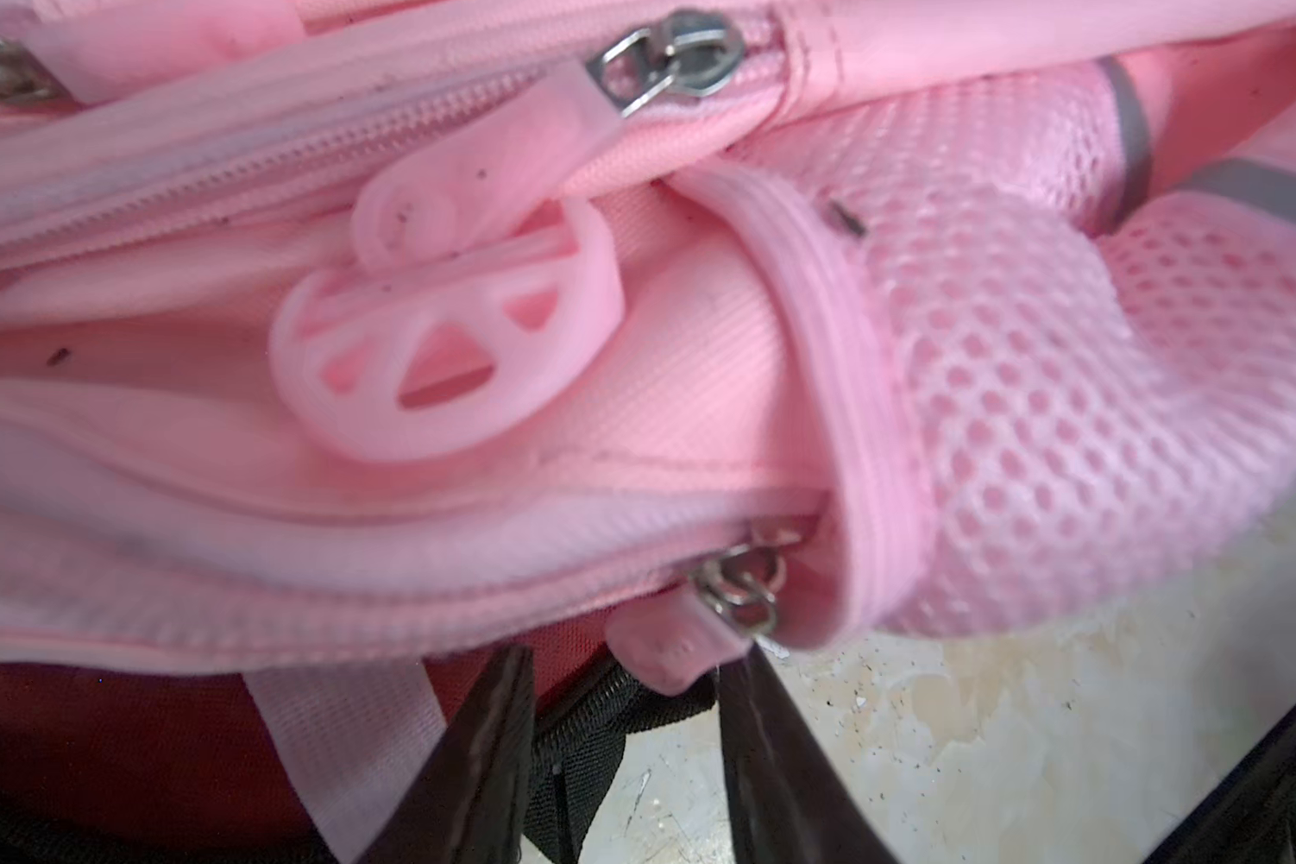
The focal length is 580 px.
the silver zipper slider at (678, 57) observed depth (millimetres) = 72
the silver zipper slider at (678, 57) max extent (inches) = 0.7
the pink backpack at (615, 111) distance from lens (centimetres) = 7.0
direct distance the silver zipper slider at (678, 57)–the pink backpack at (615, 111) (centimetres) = 1.1
